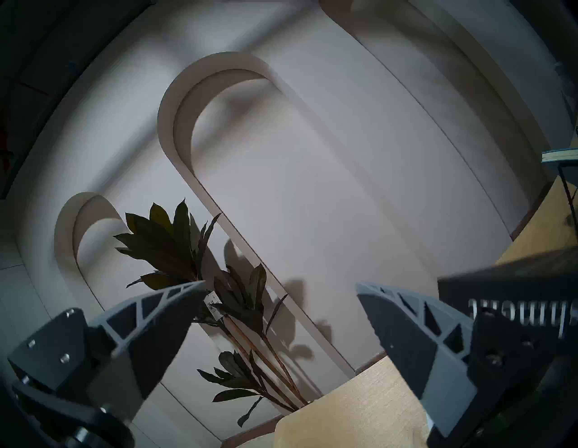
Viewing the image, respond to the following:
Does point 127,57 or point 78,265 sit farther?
point 78,265

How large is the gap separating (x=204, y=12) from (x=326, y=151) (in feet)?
4.112

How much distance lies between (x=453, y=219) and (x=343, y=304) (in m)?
0.818

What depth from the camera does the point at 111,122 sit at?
126.4cm

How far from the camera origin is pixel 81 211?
1.488m

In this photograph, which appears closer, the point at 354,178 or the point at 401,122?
the point at 401,122

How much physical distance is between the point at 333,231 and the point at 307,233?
16.6 cm

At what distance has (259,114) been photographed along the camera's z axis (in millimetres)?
1371

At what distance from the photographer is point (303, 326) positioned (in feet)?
4.000

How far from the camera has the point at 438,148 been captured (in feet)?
3.606

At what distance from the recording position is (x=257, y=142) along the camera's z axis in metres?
1.380

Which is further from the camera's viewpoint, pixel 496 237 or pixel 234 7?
pixel 234 7

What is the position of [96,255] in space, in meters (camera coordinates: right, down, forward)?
(-1.435, 0.251, 1.489)

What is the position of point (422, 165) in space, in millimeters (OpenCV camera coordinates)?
(746, -306, 1113)

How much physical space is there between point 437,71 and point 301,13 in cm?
97.9

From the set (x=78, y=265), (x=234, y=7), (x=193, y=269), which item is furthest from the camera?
(x=78, y=265)

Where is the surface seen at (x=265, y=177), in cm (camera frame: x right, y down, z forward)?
(-12.1, -28.4, 138.5)

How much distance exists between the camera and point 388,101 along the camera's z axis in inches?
43.91

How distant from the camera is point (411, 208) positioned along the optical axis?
1.129 metres

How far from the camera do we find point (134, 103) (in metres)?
1.246

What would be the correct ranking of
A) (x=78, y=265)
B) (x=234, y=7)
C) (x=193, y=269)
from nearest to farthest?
1. (x=193, y=269)
2. (x=234, y=7)
3. (x=78, y=265)

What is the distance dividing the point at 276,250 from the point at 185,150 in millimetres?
904

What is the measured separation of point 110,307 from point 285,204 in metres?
1.549
